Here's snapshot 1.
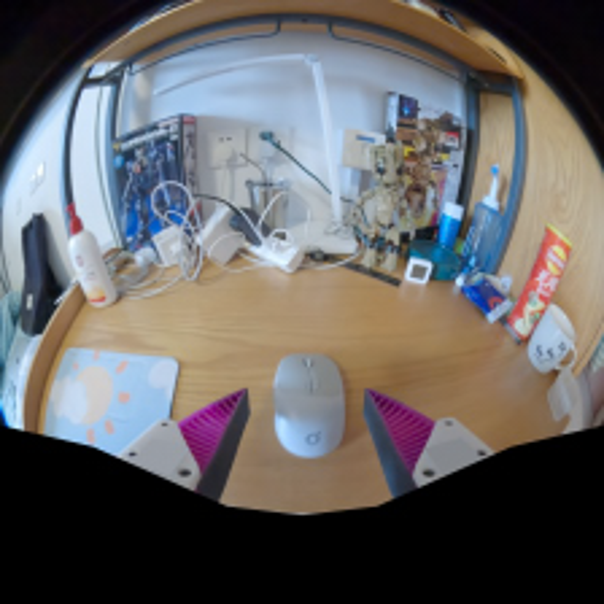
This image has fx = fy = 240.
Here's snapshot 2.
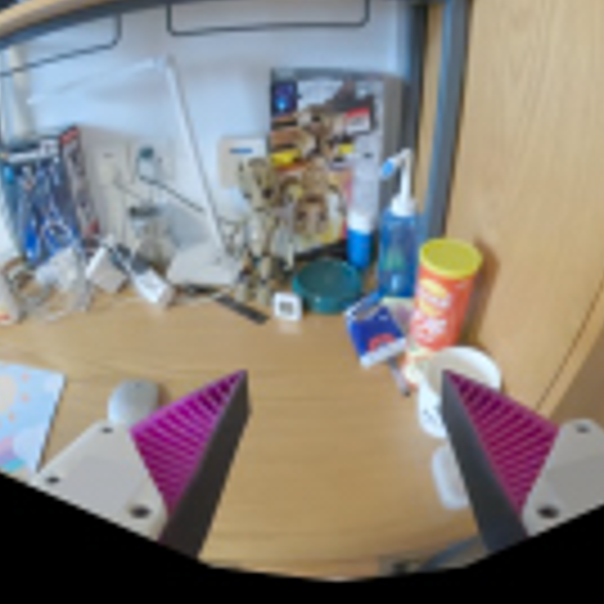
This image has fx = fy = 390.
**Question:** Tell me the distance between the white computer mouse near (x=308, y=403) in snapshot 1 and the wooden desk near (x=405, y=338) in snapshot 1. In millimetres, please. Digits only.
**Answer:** 175

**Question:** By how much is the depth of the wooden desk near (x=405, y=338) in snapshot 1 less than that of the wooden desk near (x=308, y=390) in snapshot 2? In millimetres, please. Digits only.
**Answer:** 259

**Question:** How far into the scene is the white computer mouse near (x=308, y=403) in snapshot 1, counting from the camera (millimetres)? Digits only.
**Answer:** 188

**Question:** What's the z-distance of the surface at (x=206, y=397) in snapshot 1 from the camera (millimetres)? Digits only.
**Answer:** 221

